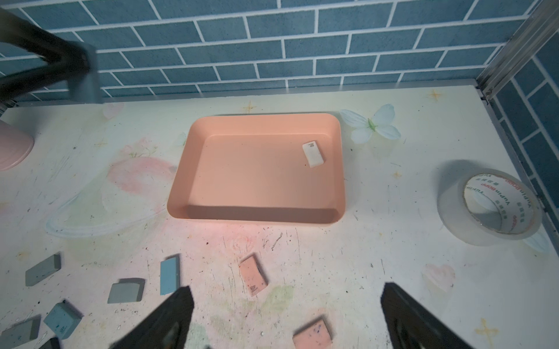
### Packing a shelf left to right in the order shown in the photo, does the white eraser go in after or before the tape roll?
Before

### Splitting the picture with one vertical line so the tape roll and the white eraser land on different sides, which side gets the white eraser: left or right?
Left

